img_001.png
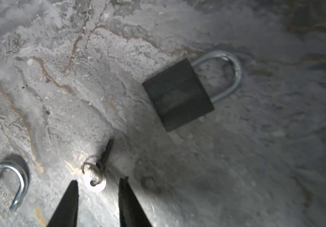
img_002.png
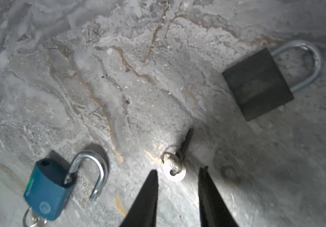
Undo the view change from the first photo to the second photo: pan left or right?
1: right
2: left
1
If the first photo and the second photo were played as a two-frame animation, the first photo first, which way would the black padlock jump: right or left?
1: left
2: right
2
